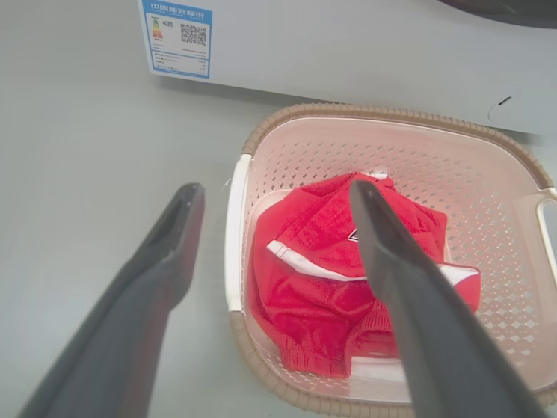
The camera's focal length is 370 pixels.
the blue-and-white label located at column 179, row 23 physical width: 0.068m
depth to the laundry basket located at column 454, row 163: 0.403m
